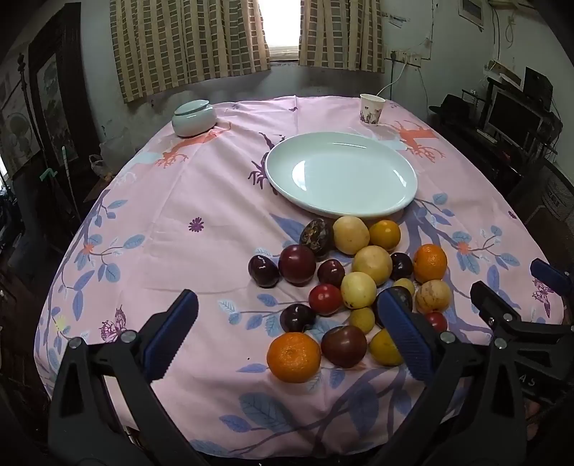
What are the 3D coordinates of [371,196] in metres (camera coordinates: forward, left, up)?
(0.322, -0.131, 0.048)

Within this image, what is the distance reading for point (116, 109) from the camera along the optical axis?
990 mm

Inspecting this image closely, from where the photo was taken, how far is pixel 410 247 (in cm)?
25.5

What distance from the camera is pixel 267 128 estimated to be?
1.763 feet

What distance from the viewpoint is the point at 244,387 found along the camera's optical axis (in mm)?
148

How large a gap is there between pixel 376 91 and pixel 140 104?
1473 millimetres

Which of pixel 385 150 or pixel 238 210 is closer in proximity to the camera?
pixel 238 210

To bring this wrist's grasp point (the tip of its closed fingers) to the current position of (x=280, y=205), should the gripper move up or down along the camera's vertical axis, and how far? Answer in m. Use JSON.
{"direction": "up", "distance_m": 0.066}

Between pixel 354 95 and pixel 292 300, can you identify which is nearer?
pixel 292 300

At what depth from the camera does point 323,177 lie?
0.359m

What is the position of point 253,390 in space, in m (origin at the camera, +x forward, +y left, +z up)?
(0.147, 0.028, -0.137)

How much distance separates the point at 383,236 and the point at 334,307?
106mm

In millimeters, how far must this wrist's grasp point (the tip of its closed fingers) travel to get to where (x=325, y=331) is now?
98

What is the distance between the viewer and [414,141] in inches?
17.85

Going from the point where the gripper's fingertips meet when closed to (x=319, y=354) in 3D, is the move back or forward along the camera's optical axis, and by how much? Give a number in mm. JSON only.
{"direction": "forward", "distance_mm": 25}

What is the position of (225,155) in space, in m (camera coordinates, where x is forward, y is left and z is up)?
(0.441, 0.132, 0.155)

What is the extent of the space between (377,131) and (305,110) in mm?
238

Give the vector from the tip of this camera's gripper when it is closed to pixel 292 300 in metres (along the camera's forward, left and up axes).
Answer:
(0.089, -0.006, -0.041)

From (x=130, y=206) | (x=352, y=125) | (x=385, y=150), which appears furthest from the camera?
(x=352, y=125)

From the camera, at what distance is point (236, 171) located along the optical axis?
394 millimetres

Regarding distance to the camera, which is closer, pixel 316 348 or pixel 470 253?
pixel 316 348

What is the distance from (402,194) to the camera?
30.9 centimetres

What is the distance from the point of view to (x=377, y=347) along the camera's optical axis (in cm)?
15.8

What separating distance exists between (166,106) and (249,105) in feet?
2.581

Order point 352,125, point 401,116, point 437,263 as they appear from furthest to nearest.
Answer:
1. point 401,116
2. point 352,125
3. point 437,263

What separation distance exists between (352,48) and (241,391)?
1226 millimetres

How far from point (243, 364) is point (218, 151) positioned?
1.392ft
